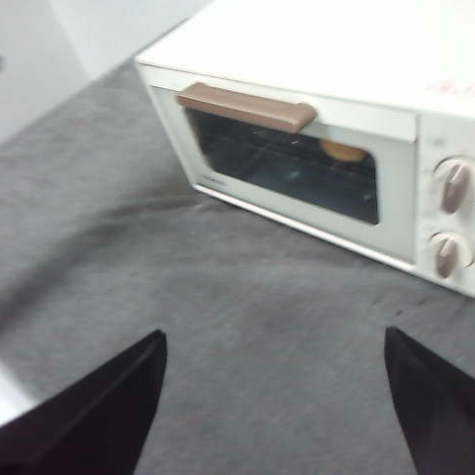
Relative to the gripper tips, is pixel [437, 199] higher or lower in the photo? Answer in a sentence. In the photo, pixel [437, 199] appears higher than the gripper tips.
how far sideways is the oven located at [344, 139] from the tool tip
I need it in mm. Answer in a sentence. To line the gripper up with the oven located at [344, 139], it needs to move 56 mm right.
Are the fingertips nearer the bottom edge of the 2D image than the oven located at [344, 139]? Yes.
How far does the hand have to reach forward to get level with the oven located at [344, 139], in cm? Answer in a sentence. Along the tool axis, the oven located at [344, 139] sits beyond the tool tip by 24.9 cm.
